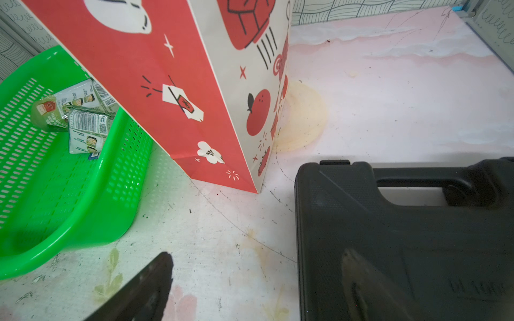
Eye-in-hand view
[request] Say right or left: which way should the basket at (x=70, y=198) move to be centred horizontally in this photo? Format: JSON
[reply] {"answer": "right"}
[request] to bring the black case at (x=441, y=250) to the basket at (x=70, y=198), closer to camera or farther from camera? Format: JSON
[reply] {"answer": "farther"}
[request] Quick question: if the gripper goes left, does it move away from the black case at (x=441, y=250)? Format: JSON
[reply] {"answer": true}
